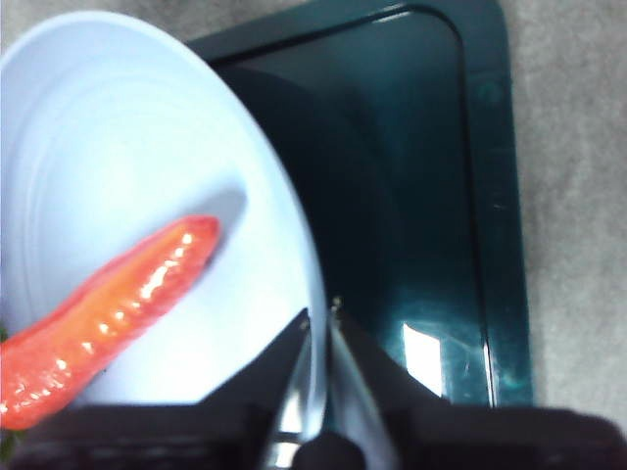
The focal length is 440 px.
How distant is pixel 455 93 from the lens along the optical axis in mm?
134

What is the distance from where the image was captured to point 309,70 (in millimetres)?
152

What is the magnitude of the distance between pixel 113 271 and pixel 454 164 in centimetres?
12.6

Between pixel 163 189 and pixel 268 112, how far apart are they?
54 mm

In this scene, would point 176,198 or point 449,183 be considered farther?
point 176,198

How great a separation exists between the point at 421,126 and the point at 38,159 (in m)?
0.164

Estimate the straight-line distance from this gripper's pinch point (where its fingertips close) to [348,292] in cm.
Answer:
3.7

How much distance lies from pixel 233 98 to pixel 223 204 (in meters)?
0.045

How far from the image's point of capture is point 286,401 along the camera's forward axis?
0.088 meters

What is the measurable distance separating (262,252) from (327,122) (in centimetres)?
5.2

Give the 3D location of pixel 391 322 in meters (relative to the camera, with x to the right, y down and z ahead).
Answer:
(0.024, 0.031, 0.152)

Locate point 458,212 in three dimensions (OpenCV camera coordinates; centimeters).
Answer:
(4.3, -0.6, 13.8)

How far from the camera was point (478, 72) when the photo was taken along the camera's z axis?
0.128 m

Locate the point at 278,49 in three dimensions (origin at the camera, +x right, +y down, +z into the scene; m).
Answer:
(-0.015, -0.065, 0.155)

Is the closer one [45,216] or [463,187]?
[463,187]

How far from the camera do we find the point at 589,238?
129mm

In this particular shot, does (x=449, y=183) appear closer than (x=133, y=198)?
Yes

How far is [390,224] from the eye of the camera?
14.8cm

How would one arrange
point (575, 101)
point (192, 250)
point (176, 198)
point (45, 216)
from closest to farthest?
point (575, 101) → point (192, 250) → point (176, 198) → point (45, 216)

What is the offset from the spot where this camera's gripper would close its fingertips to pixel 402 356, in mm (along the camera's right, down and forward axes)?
(27, 13, 29)

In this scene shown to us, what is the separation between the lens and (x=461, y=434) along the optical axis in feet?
0.178

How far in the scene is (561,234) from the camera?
0.132 metres

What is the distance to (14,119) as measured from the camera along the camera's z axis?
0.183 meters

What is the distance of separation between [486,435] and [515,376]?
0.091 metres

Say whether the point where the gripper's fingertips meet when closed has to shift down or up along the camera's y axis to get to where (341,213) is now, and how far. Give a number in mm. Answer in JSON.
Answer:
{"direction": "up", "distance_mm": 37}

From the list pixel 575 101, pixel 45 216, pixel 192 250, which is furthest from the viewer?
pixel 45 216

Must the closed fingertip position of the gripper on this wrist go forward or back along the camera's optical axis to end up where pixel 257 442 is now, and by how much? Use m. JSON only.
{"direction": "back", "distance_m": 0.056}
